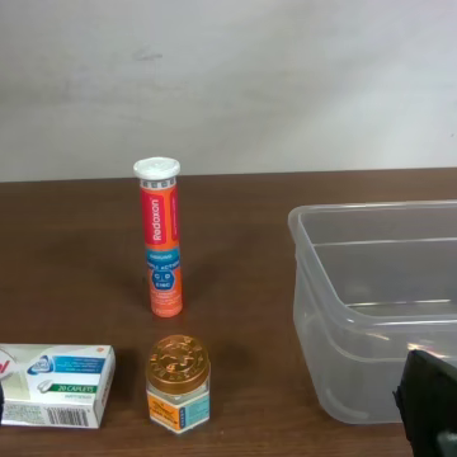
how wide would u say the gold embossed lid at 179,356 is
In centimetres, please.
Approximately 3.7 cm.
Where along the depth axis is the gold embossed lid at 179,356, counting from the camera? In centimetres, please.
The gold embossed lid at 179,356 sits about 25.2 cm away.
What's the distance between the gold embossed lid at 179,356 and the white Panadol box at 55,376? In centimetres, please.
Around 8.5 cm.
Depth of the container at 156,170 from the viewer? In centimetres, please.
I'd say 28.9 cm.
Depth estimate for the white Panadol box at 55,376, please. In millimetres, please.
266 mm, roughly.
